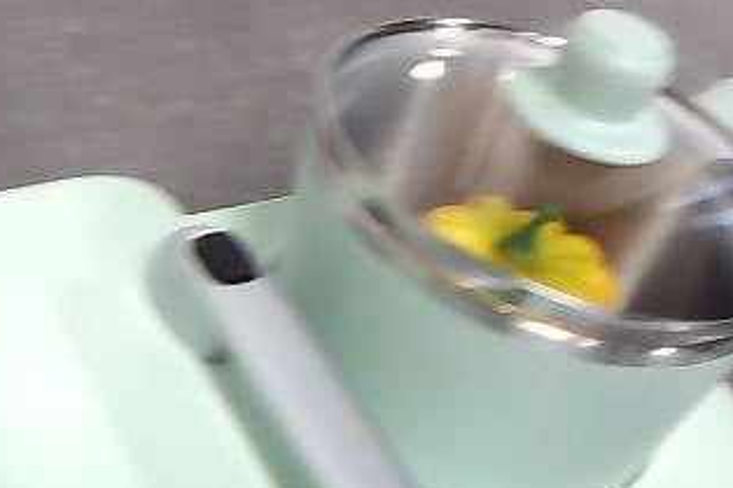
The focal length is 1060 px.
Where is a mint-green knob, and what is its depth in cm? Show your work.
Location: (591, 103)
Opposite edges: (510, 80), (659, 90)
Span in the image = √((659 − 510)² + (90 − 80)²) = 149 px
Physical span ≈ 4.3 cm
Depth = focal length × physical span ÷ span in the image = 1060 × 4.3 ÷ 149 = 30.6 cm
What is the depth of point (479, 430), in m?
0.314
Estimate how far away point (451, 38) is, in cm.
35.8
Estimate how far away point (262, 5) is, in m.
0.629
